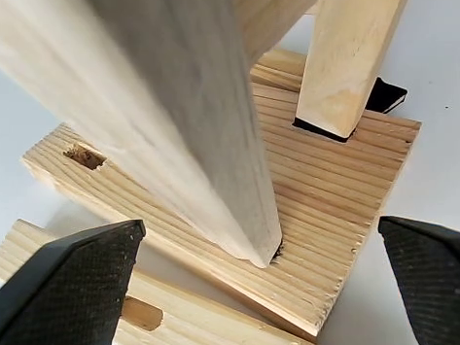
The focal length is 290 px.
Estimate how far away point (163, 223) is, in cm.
15.6
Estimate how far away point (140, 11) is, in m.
0.039
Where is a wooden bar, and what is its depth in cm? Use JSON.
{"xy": [360, 10], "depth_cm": 12.3}
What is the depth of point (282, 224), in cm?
14.4
